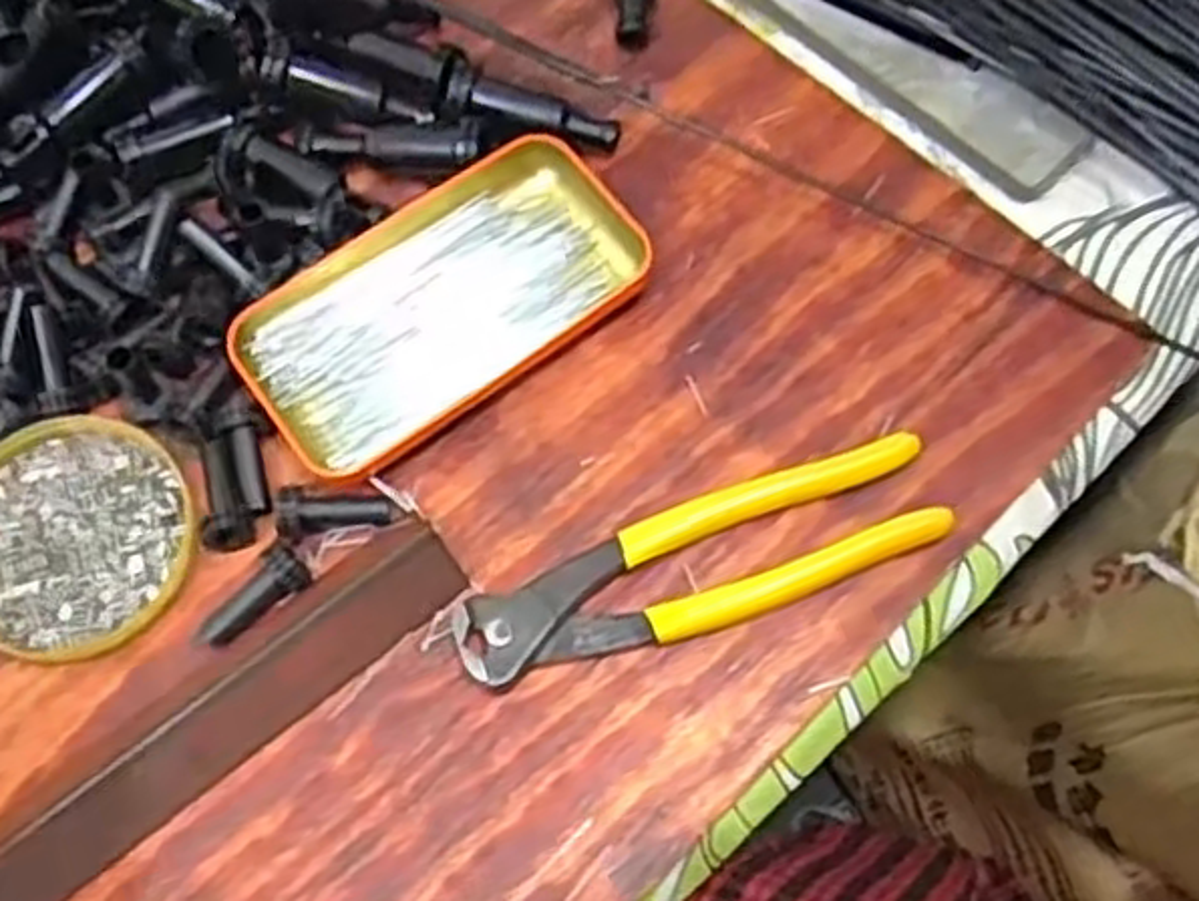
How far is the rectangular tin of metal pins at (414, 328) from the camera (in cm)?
45.4
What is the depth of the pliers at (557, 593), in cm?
41.3
